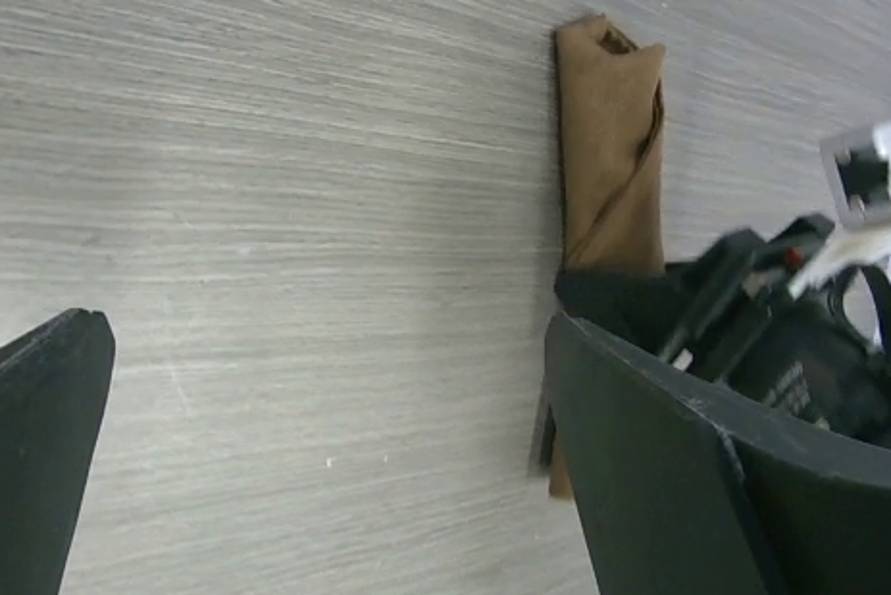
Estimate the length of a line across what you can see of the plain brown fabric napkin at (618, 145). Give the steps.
Actual size ≈ 5.3 cm
Edge pixels: (560, 145), (661, 145)
Apparent size = 661 - 560 = 101 px
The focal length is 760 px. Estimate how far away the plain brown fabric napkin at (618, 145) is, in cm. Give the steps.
Depth = focal length · actual size / apparent size = 760 · 5.3 / 101 = 39.9 cm
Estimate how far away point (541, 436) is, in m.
0.44
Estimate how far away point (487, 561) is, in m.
0.43
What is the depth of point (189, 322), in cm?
30.2
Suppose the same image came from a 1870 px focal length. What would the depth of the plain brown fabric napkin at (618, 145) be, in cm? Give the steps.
Depth = focal length · actual size / apparent size = 1870 · 5.3 / 101 = 98.1 cm
